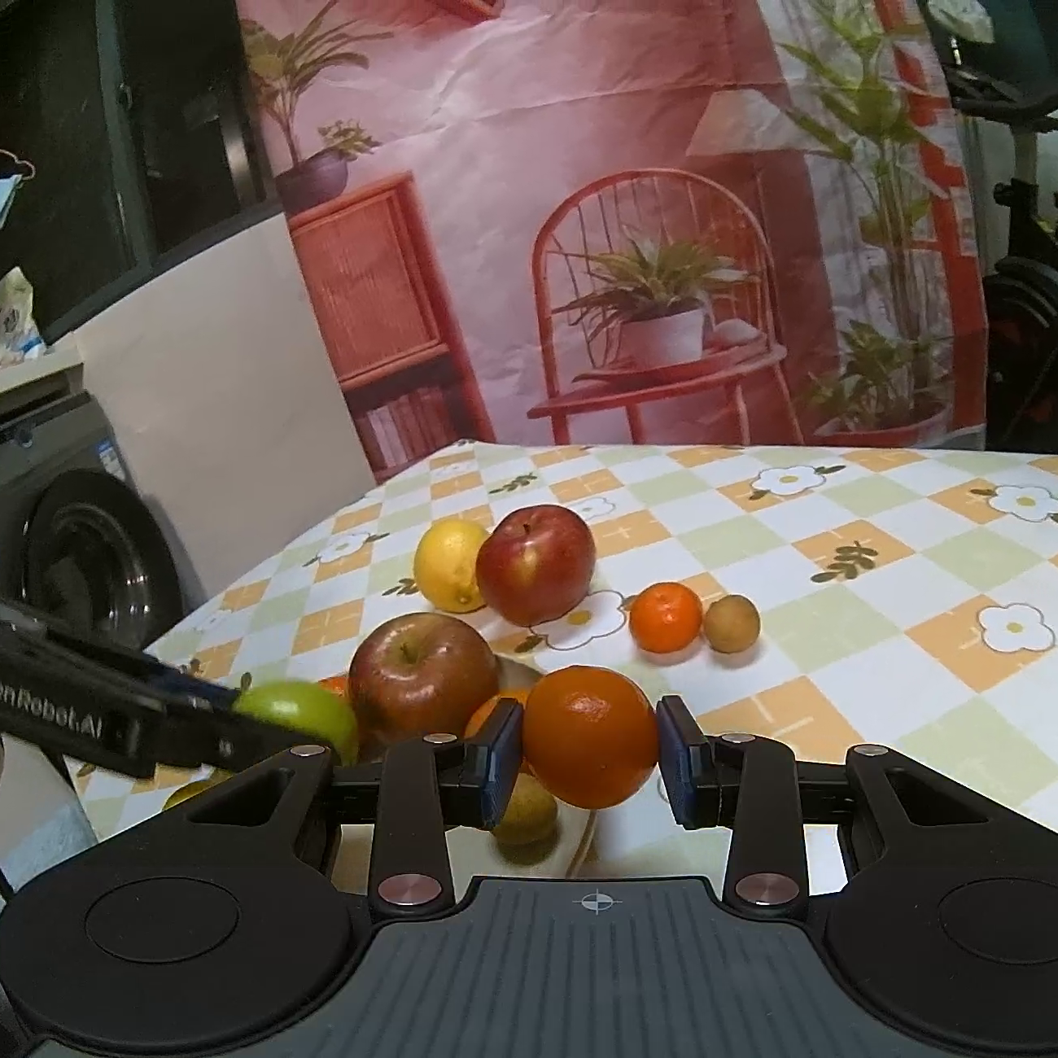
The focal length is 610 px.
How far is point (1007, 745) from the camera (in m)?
0.19
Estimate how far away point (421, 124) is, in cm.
71.6
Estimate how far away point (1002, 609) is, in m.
0.25
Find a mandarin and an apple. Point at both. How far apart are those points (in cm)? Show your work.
Mandarin: pixel (588, 721), depth ≈ 13.4 cm
Apple: pixel (538, 560), depth ≈ 31.6 cm
Gap across the image ≈ 4.7 cm
Depth gap = 31.6 − 13.4 = 18.2 cm
Distance = √(gap across the image² + depth gap²) = √(4.7² + 18.2²) = 18.8 cm
